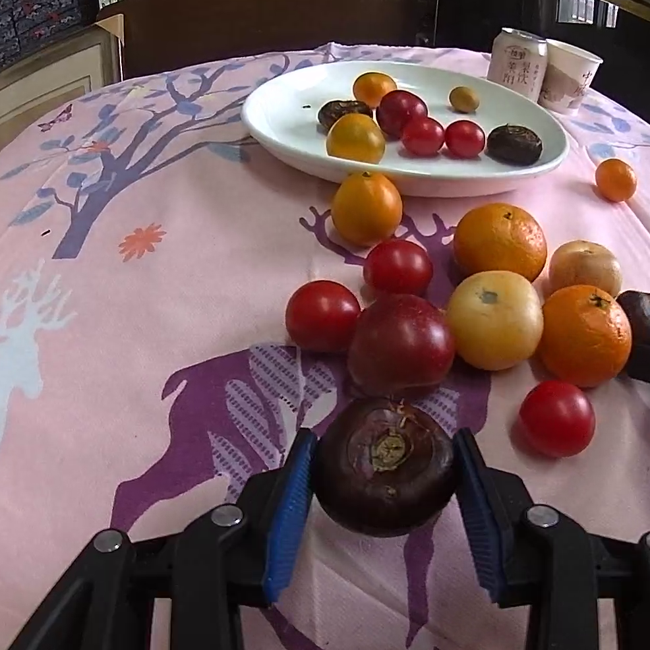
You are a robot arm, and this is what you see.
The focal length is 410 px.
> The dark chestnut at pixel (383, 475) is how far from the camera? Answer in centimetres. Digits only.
10.3
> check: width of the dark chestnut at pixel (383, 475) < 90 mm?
Yes
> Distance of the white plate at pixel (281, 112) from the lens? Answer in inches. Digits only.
11.6
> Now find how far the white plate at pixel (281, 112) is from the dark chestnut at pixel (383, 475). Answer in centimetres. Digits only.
30.9
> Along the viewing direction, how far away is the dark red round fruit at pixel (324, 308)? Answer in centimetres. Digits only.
15.6
